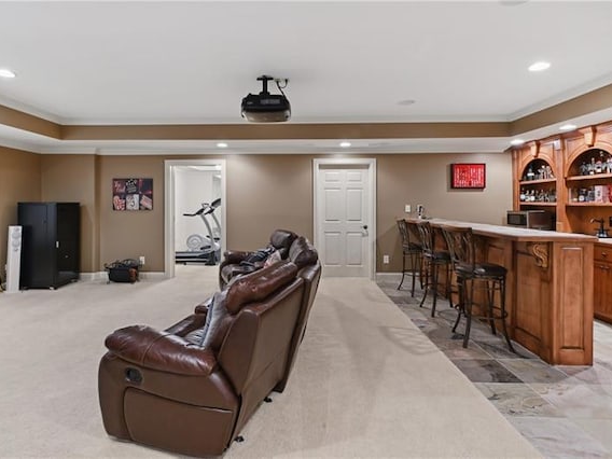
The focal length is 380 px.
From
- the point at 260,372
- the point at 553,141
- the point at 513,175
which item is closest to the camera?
the point at 260,372

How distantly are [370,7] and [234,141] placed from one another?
142 inches

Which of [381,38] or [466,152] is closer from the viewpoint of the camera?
[381,38]

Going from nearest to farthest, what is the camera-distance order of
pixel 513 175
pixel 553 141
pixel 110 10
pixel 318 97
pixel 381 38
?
pixel 110 10 < pixel 381 38 < pixel 318 97 < pixel 553 141 < pixel 513 175

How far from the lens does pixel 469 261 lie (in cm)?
382

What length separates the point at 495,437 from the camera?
215 centimetres

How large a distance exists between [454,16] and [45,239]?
243 inches

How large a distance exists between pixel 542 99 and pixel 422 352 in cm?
352

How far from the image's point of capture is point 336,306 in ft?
16.3

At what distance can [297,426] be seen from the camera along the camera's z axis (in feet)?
7.31

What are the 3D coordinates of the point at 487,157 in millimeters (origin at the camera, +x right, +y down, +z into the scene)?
(3171, -1254, 6745)

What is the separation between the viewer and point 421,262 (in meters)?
5.97

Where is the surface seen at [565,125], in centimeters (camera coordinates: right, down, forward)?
(315, -127, 473)

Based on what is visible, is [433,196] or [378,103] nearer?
[378,103]

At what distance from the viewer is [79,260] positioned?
651cm

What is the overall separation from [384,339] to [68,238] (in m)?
5.36

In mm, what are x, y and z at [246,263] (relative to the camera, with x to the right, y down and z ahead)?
(-793, 448, 4952)

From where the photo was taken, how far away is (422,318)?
4430 mm

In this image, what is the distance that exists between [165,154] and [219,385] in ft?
18.7

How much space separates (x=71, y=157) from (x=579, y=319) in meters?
7.37

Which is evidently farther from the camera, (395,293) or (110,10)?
(395,293)

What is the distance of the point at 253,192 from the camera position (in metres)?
6.80

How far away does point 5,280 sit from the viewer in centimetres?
562
